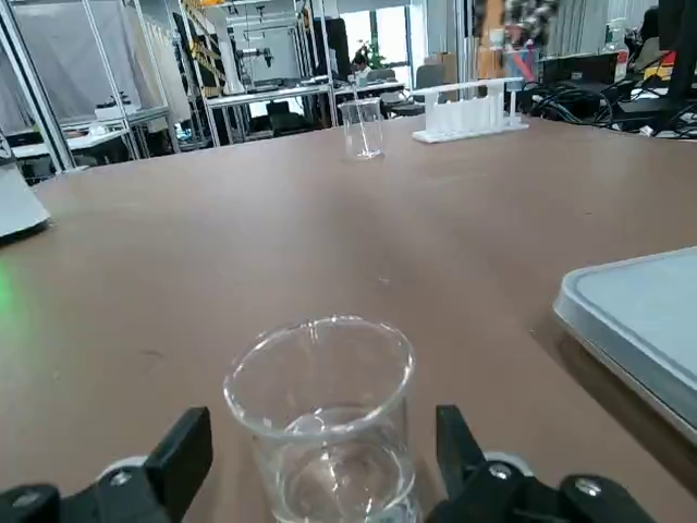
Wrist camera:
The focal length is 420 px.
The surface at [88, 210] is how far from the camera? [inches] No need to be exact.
Around 27 inches
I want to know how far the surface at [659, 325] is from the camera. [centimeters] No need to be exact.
Around 18 centimeters
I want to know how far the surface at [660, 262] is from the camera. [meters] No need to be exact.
Around 0.23 meters
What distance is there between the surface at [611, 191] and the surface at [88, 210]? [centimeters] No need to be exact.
Around 74 centimeters
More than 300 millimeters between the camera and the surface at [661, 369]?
No
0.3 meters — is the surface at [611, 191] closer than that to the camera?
No
